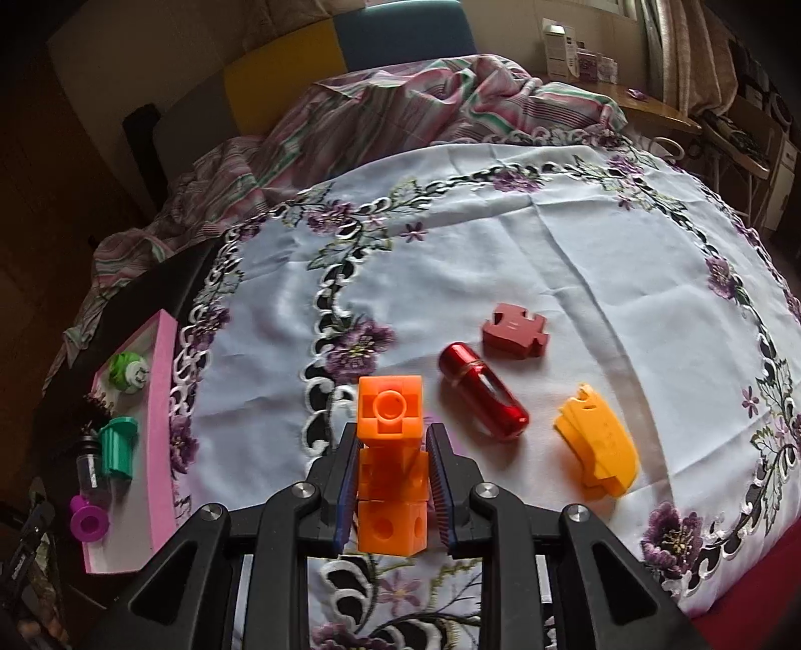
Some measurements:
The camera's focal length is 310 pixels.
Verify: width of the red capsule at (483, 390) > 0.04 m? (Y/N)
N
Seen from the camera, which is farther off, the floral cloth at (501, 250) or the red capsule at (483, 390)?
floral cloth
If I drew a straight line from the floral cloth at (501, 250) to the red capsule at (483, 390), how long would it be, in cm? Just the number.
15.4
